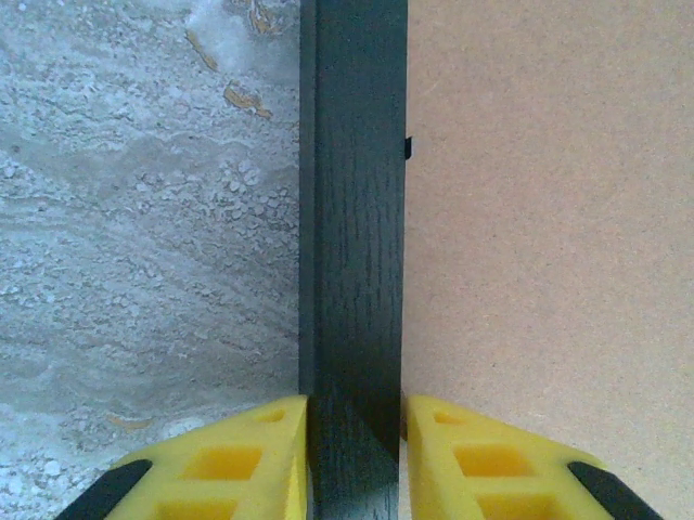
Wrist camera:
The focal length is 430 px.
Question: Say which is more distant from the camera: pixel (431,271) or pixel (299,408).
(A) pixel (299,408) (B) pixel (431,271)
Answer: B

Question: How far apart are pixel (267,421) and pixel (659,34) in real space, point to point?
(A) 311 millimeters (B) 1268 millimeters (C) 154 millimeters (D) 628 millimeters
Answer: C

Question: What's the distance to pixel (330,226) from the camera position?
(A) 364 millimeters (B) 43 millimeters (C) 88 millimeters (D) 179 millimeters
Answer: C

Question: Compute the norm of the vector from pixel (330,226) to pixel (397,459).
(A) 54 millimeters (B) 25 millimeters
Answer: A

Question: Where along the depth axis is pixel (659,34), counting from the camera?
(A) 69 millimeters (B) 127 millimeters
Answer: B

